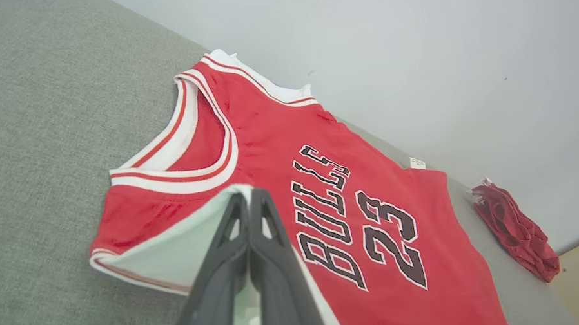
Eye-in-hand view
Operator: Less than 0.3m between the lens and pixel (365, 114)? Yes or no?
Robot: no
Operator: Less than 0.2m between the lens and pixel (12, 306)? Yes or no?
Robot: yes
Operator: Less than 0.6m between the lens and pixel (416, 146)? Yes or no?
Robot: no
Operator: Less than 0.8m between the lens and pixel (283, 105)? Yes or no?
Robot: yes
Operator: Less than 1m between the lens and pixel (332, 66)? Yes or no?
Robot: yes
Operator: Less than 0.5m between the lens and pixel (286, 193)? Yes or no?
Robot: yes
